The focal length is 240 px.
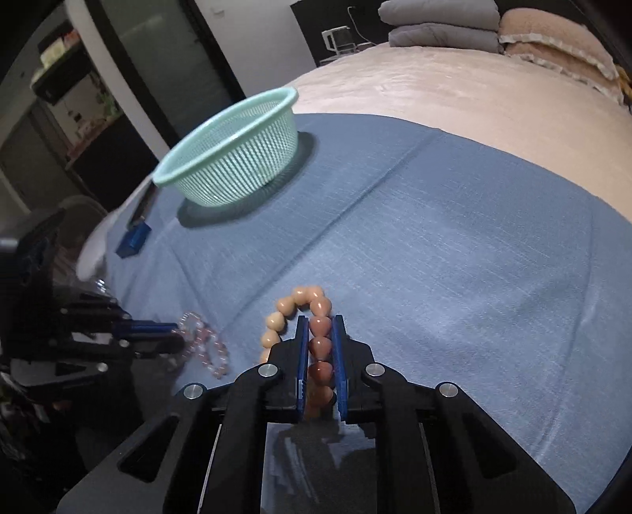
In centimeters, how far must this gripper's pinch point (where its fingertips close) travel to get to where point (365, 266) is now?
5.3

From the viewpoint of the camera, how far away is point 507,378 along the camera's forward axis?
3.38 inches

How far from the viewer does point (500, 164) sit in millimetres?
165

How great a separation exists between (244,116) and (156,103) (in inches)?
57.21

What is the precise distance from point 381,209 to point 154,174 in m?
0.269

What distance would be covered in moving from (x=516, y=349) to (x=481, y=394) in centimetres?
3.2

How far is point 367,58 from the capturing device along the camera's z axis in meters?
0.683

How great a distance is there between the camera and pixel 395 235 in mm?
161

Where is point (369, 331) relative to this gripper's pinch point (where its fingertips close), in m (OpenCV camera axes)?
(0.029, 0.002, 0.001)

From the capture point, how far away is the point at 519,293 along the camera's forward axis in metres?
0.108

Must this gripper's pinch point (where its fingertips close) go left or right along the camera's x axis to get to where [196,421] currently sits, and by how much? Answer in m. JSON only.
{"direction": "left", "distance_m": 0.035}

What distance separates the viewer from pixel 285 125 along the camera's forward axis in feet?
0.746

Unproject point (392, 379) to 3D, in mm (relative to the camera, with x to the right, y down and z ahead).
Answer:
(26, 39, 72)

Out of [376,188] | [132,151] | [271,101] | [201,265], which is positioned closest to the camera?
[376,188]

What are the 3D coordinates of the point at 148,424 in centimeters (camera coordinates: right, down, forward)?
(-4.9, 4.7, 4.7)

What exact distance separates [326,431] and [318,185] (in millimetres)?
200

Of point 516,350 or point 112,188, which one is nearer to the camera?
point 516,350

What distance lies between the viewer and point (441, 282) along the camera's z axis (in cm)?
13.1

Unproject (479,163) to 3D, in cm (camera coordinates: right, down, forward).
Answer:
(15.1, -9.2, 17.4)

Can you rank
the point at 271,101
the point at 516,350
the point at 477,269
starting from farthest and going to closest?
the point at 271,101, the point at 477,269, the point at 516,350

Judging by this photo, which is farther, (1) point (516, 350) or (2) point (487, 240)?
(2) point (487, 240)

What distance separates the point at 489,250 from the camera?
0.129 metres

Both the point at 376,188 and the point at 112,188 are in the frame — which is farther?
the point at 112,188

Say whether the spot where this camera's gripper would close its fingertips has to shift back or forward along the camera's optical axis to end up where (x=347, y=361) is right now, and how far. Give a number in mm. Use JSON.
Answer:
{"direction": "back", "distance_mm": 44}

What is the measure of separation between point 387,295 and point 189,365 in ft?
0.506

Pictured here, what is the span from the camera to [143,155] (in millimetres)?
1198

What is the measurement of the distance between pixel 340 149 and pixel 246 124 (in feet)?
0.586
